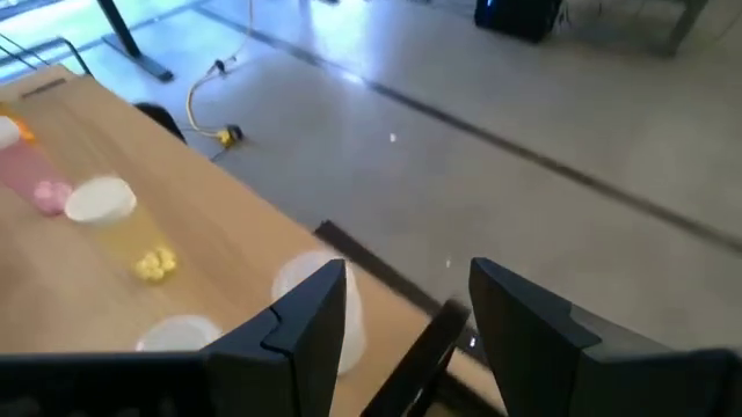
Operator: Report the distance the pink bottle located at (29, 175) lies ahead of the fingertips along the gripper's heading.
Robot: 117 mm.
Operator: Report the distance the pale yellow bottle located at (101, 207) lies ahead of the fingertips along the gripper's heading.
Robot: 58 mm.
Operator: How far to the left or right of where the gripper is pointing is the pink bottle located at (29, 175)?
Robot: Left: 218 mm.
